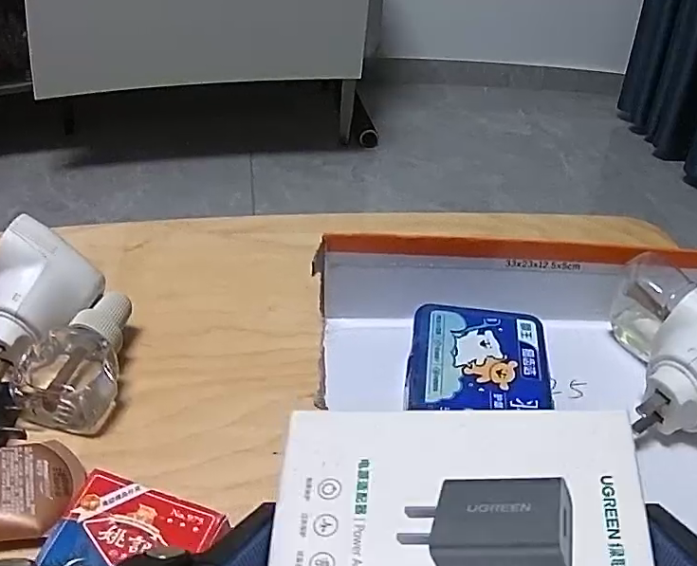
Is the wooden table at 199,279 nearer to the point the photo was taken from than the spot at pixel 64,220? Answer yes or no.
yes
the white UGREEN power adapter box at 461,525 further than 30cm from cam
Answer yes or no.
no
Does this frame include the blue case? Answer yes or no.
yes
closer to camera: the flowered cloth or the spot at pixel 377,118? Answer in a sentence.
I don't see a flowered cloth.
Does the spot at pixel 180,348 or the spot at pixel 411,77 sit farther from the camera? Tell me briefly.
Probably the spot at pixel 411,77.
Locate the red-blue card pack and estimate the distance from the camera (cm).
134,529, 23.3cm
